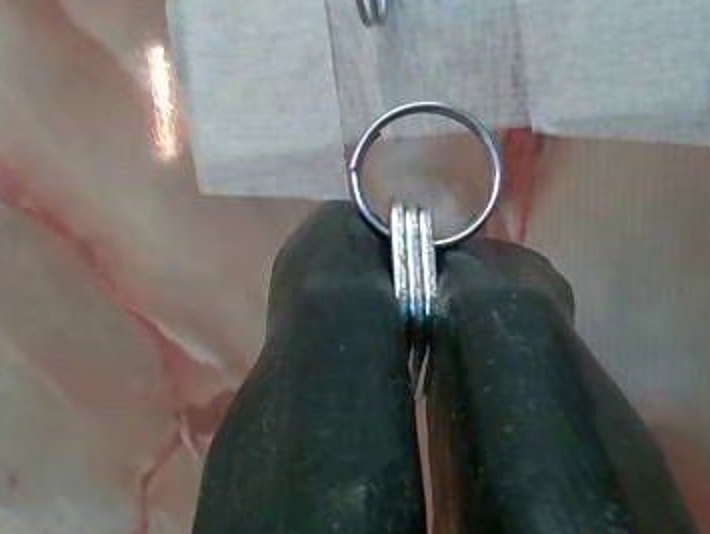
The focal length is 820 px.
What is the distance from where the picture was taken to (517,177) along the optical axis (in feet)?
0.405

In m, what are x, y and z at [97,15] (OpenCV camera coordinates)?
(-0.048, -0.046, 0.146)

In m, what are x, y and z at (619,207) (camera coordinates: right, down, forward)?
(0.038, -0.009, 0.116)

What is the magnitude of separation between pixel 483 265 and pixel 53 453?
139 mm

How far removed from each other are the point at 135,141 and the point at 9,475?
10.2cm

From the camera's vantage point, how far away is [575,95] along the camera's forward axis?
0.117 meters

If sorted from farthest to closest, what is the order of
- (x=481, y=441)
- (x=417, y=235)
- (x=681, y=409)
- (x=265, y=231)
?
(x=265, y=231), (x=681, y=409), (x=417, y=235), (x=481, y=441)

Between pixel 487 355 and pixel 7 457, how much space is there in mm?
170

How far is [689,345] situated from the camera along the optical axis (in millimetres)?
120

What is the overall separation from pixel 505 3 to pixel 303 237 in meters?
0.046

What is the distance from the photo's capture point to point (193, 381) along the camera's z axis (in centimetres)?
16.9

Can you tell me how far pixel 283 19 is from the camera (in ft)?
0.430

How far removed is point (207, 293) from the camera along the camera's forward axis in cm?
15.9

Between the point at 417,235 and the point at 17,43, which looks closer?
the point at 417,235

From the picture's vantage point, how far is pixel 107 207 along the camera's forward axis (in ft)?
0.532

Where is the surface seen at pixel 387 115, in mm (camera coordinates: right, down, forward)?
(5, -23, 120)

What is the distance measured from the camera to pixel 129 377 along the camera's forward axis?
17.6 centimetres

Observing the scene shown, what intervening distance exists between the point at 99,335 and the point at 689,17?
5.14 inches

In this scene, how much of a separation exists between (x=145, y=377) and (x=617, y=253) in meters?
0.103

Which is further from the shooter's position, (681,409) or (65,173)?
(65,173)

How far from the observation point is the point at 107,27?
14.6 cm

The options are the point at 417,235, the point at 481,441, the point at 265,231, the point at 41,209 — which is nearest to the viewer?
the point at 481,441

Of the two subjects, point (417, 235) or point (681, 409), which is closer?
point (417, 235)
